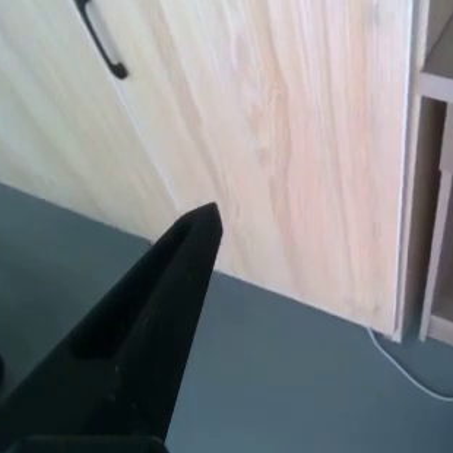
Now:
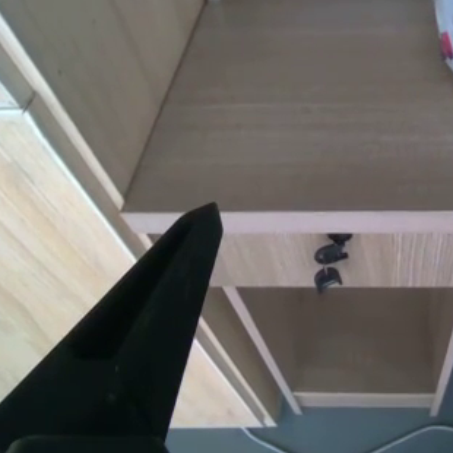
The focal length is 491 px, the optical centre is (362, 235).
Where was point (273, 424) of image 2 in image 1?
[398, 340]
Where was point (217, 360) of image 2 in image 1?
[401, 244]
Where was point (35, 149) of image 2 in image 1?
out of view
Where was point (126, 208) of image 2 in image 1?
[425, 68]
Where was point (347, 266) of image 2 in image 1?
out of view
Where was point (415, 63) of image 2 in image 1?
out of view
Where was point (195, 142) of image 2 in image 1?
out of view
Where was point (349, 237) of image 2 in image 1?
out of view
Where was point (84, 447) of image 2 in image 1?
on the gripper
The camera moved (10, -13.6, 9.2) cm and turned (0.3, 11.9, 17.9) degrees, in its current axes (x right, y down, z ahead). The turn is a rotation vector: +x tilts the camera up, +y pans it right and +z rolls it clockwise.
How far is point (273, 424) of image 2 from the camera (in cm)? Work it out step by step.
In image 1: (398, 340)
Lens distortion: small
Corrected for the turn = (398, 340) rotated by (-0.3, -11.9, -17.9) degrees = (328, 342)
Disparity in y = 342 − 424 = -82 px
Pixels from centre = 342 − 235 = 107 px
Depth = (focal length × move down − pixels from centre × move ahead) / disparity = (491 × (-13.6) − 107 × 9.2) / (-82) = (-6677.6 − 984.4) / (-82) = -7662 / (-82) = 93.4 cm
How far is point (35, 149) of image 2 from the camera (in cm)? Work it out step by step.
In image 1: out of view, so can't triangulate
Depth ≈ 33.0 cm
